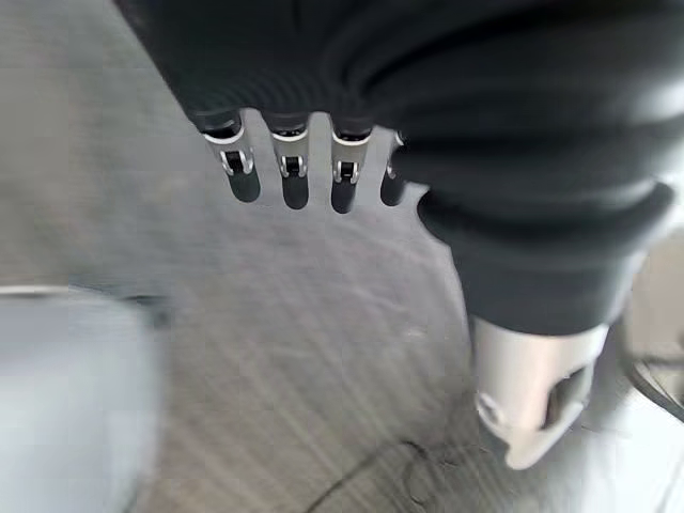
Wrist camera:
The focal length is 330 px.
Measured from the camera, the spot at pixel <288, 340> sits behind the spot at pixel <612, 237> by 678 mm.
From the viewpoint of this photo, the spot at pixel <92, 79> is 514 mm away.
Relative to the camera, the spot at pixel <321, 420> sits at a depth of 796 mm.
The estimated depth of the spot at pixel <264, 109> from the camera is 78 mm.
